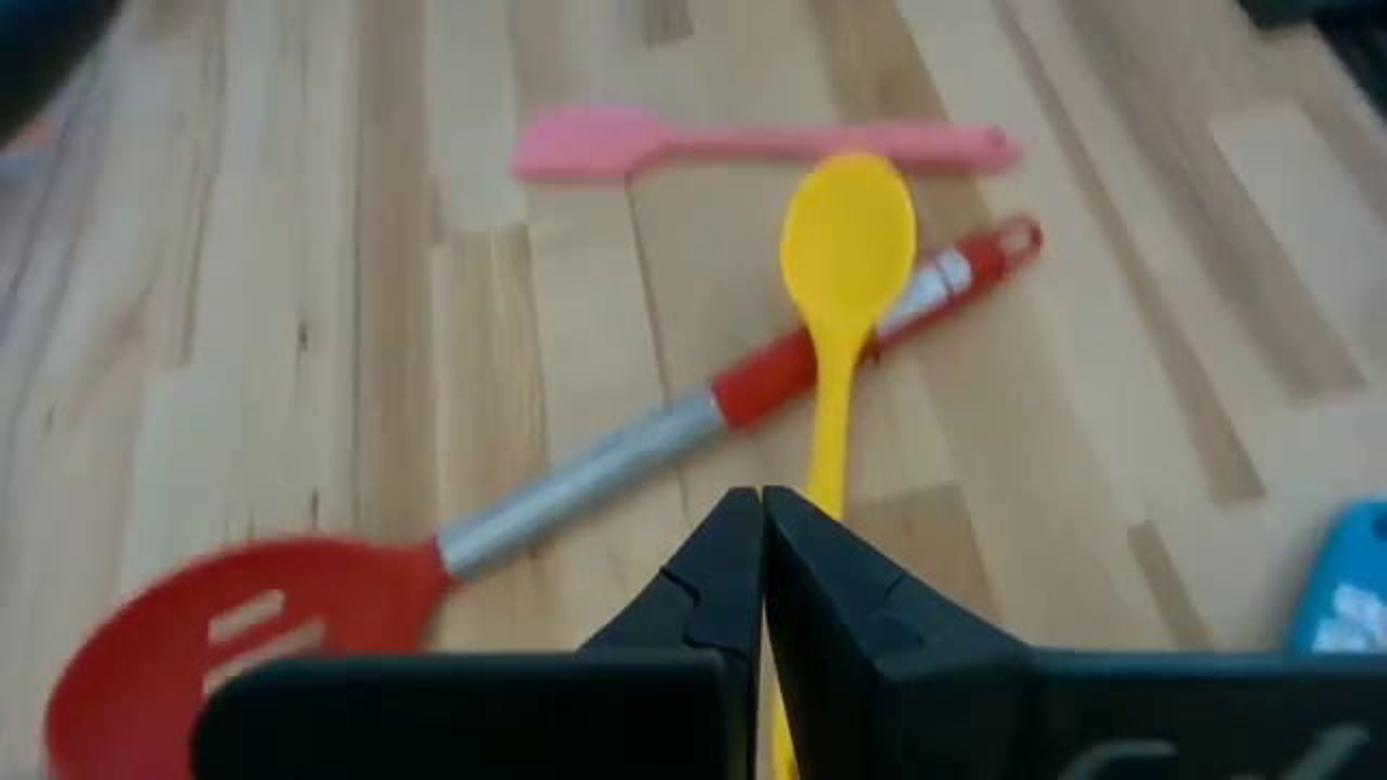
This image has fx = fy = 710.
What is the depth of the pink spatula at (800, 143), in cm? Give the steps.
Actual size ≈ 20.8 cm
Opposite edges: (521, 143), (1017, 143)
Apparent size = 1017 - 521 = 496 px
Distance = focal length · actual size / apparent size = 710 · 20.8 / 496 = 29.8 cm
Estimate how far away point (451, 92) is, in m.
0.34
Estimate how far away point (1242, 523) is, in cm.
21.0
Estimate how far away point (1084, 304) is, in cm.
24.5
